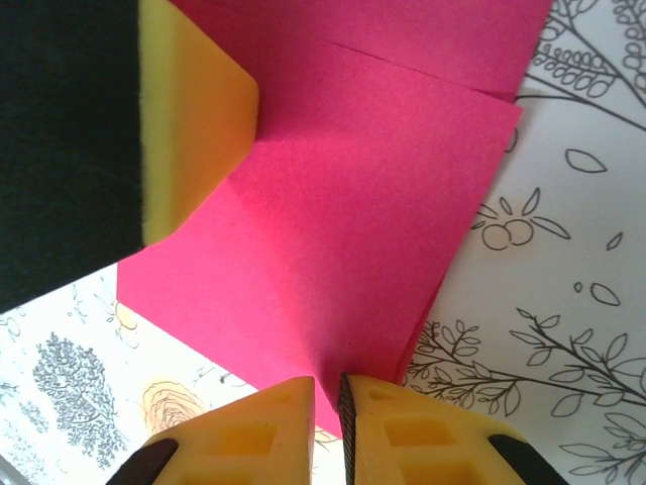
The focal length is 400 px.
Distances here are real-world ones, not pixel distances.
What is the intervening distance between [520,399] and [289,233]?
6.1cm

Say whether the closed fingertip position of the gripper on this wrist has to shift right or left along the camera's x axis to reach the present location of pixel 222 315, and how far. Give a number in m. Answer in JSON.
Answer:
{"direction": "left", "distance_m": 0.030}

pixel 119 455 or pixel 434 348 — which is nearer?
pixel 434 348

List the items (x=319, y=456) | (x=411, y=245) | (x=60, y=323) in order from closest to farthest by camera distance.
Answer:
(x=411, y=245) → (x=319, y=456) → (x=60, y=323)

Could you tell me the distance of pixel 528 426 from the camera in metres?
0.081

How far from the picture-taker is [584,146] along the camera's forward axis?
0.211 ft

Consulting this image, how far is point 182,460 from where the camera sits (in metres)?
0.057

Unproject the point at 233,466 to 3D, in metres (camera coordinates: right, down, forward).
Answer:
(-0.013, 0.033, 0.057)

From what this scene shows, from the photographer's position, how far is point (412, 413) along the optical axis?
0.231ft

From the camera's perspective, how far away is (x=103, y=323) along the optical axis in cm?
14.0

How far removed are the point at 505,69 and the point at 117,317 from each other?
0.135 m

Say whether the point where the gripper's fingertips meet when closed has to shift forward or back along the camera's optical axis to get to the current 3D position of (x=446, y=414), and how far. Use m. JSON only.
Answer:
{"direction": "back", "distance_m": 0.024}

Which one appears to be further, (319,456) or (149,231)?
(319,456)

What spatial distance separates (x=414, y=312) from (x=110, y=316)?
10.9 cm

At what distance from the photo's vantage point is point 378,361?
91mm

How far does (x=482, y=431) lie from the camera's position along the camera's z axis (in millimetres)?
63

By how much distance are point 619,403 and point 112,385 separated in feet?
0.516

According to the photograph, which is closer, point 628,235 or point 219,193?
point 628,235

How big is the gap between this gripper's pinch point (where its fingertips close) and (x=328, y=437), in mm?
21

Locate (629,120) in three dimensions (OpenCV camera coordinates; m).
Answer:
(0.048, -0.019, 0.061)

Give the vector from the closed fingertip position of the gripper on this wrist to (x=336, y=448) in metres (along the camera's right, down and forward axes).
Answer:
(0.002, 0.020, 0.012)

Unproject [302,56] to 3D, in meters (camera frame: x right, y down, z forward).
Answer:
(-0.005, -0.038, 0.081)

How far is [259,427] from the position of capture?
69 millimetres

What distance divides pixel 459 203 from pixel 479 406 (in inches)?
1.75

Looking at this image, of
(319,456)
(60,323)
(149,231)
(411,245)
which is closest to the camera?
(149,231)

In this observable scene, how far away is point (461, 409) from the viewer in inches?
2.78
